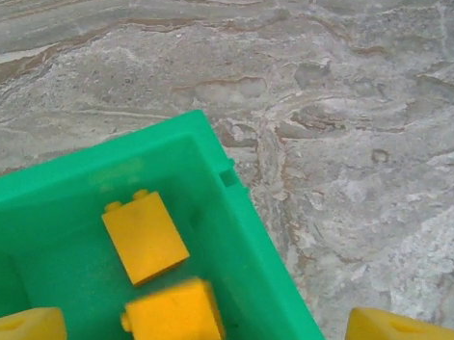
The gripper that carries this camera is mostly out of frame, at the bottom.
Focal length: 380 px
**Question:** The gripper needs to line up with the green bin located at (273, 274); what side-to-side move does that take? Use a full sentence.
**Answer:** Measured left/right from the fingertips, the green bin located at (273, 274) sits 1.1 in right.

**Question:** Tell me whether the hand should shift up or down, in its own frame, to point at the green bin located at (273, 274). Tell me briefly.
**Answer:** The gripper should go down.

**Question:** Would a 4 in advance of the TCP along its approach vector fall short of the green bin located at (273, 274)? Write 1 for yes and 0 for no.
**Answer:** 0

